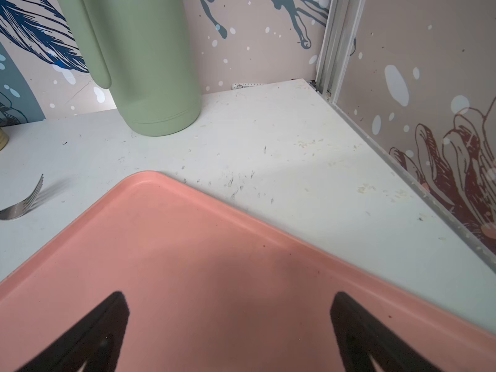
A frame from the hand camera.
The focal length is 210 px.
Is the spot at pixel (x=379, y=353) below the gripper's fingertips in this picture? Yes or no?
yes

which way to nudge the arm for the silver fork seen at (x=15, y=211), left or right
left

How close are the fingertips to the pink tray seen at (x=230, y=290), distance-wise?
3.5in

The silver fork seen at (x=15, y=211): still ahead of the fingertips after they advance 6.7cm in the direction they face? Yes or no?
yes

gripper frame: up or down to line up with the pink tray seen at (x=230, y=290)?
down

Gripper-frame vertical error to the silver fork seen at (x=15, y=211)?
down by 2.1in

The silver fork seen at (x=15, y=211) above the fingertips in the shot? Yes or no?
yes

